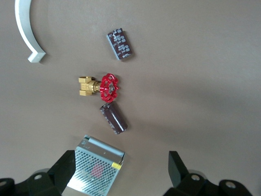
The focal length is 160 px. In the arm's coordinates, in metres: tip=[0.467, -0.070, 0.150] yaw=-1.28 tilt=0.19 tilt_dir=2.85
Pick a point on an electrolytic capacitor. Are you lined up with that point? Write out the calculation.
Electrolytic capacitor: pixel (113, 118)
Where the gripper would land: (135, 110)
Offset right in the image ≈ -0.040 m
Offset up in the image ≈ -0.010 m
Image right, in the arm's axes = (cos(yaw), sin(yaw)) = (cos(-1.28), sin(-1.28)) = (0.287, -0.958)
Image up, in the arm's axes = (-sin(yaw), cos(yaw)) = (0.958, 0.287)
Move = offset right × image right + offset up × image up = -0.040 × (0.287, -0.958) + (-0.010) × (0.958, 0.287) = (-0.021, 0.035) m
Goal = tip + move = (0.467, -0.070) + (-0.021, 0.035) = (0.446, -0.035) m
Distance to move = √((-0.021)² + 0.035²) = 0.041 m
Lined up (within 0.02 m)? 0.041 ≥ 0.02, so no
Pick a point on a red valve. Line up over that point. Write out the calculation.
Red valve: pixel (105, 87)
Where the gripper would land: (135, 110)
Offset right in the image ≈ -0.047 m
Offset up in the image ≈ 0.056 m
Image right, in the arm's axes = (cos(yaw), sin(yaw)) = (cos(-1.28), sin(-1.28)) = (0.287, -0.958)
Image up, in the arm's axes = (-sin(yaw), cos(yaw)) = (0.958, 0.287)
Move = offset right × image right + offset up × image up = -0.047 × (0.287, -0.958) + 0.056 × (0.958, 0.287) = (0.040, 0.061) m
Goal = tip + move = (0.467, -0.070) + (0.040, 0.061) = (0.507, -0.009) m
Distance to move = √(0.040² + 0.061²) = 0.073 m
Lined up before moving (within 0.02 m)? 0.073 ≥ 0.02, so no
